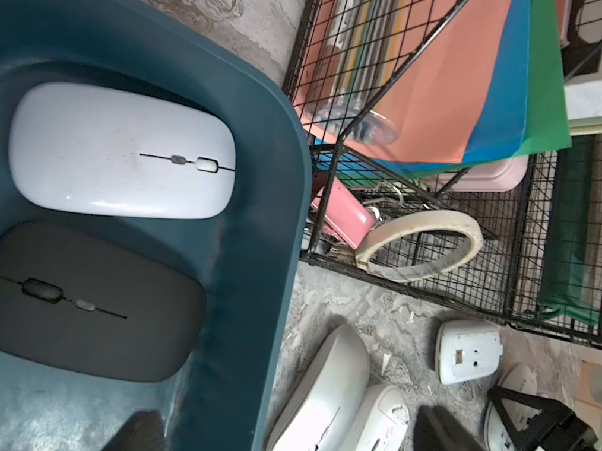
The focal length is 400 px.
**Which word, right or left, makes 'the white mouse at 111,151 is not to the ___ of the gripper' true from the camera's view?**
right

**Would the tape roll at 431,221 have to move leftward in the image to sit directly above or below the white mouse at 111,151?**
yes

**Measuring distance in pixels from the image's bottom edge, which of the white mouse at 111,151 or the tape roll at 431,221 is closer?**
the tape roll

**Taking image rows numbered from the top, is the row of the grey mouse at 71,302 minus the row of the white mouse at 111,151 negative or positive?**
positive

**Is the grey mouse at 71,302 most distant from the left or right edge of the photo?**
right

